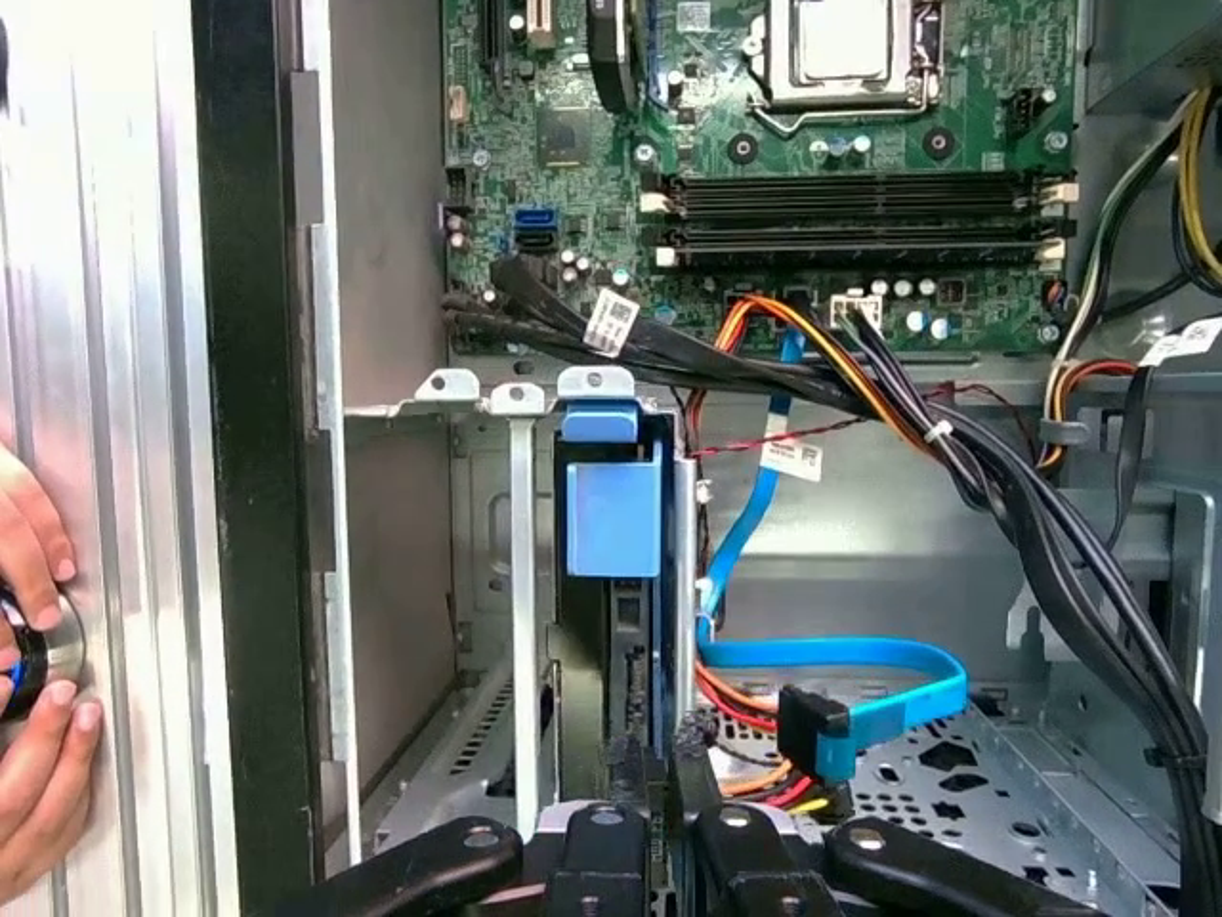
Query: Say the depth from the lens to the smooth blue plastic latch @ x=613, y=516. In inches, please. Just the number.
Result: 6.8
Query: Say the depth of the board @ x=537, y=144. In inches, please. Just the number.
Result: 11.9
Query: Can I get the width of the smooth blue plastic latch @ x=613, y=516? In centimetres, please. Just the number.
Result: 2.1
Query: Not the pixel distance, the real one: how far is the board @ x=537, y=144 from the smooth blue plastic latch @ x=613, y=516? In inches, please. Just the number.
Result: 7.6
